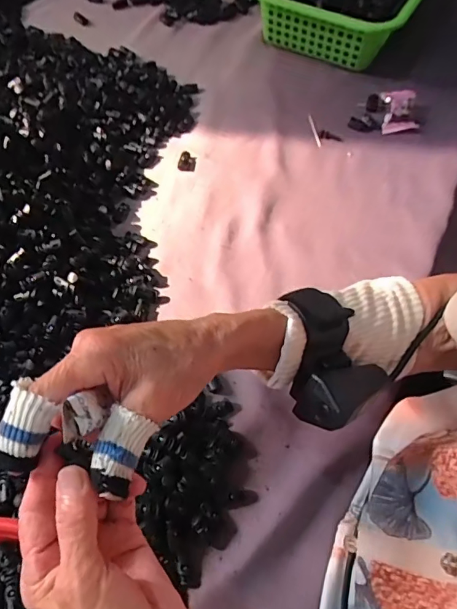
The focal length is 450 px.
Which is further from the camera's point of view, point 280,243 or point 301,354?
point 280,243

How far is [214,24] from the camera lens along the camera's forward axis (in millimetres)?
787

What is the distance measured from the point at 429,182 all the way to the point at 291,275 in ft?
0.705

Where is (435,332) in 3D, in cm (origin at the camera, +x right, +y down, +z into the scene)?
(14.6, 2.3, 34.7)

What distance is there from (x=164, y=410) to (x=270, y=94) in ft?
1.891

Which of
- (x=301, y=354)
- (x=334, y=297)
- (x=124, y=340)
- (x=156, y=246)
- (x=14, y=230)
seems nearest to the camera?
(x=124, y=340)

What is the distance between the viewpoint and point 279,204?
582 millimetres

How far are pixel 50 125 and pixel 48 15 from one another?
361 mm

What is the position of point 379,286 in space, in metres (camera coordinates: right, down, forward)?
(0.108, -0.011, 0.352)

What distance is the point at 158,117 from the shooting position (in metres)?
0.637

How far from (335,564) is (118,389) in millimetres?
256

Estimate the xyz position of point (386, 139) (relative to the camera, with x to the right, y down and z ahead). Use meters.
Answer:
(0.203, -0.215, 0.661)

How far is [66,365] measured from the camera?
0.218 meters

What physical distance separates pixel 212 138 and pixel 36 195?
0.265m

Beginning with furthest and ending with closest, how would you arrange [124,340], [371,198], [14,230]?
[371,198]
[14,230]
[124,340]

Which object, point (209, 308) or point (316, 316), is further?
point (209, 308)

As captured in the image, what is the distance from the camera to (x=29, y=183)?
49.4 centimetres

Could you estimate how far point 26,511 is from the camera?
0.213m

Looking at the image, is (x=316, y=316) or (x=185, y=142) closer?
(x=316, y=316)

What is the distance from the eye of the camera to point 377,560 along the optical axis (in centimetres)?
31.2

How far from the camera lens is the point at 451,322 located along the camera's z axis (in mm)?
337

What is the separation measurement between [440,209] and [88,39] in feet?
1.977

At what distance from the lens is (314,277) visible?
21.33 inches
